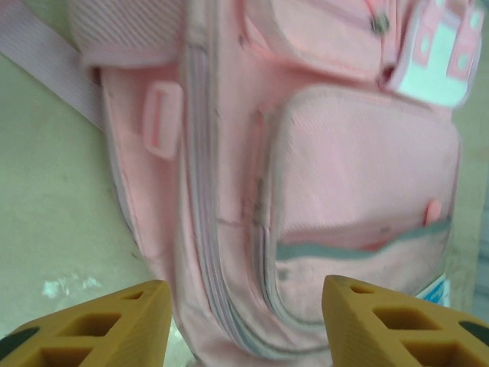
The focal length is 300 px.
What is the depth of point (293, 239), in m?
0.167
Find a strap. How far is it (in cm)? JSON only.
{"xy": [33, 46], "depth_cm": 15.0}
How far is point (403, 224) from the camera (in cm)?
23.4
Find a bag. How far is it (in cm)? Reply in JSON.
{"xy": [284, 141], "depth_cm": 16.2}
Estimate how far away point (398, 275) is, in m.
0.231
